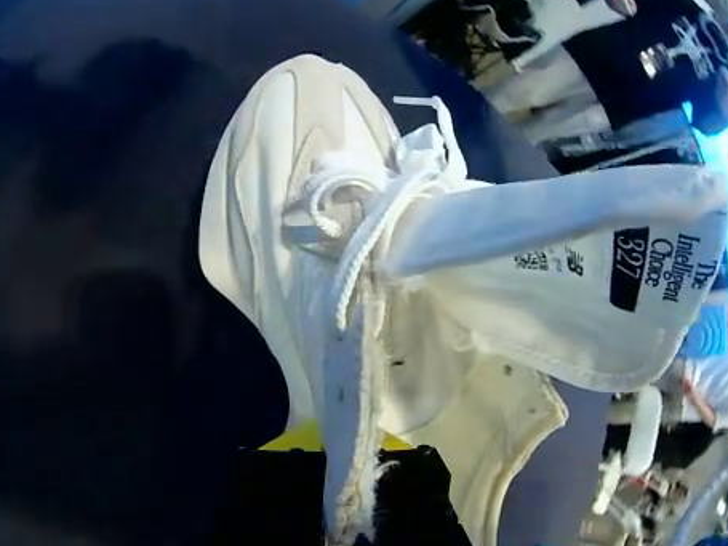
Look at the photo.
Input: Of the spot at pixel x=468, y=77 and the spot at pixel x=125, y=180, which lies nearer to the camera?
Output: the spot at pixel x=125, y=180
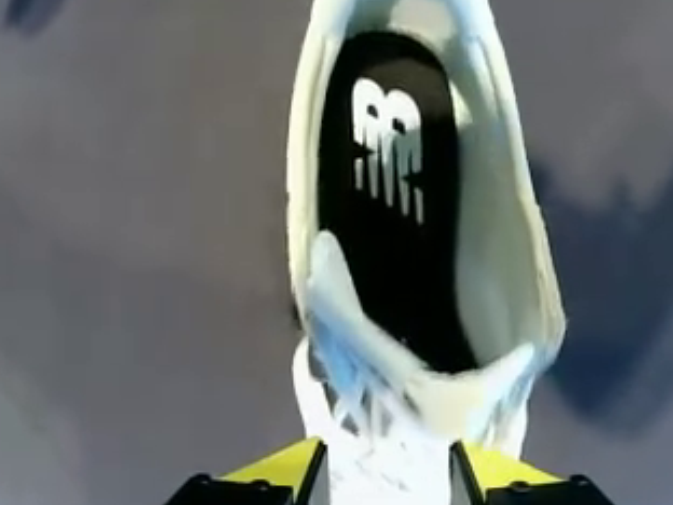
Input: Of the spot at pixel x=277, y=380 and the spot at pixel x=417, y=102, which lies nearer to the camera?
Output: the spot at pixel x=417, y=102
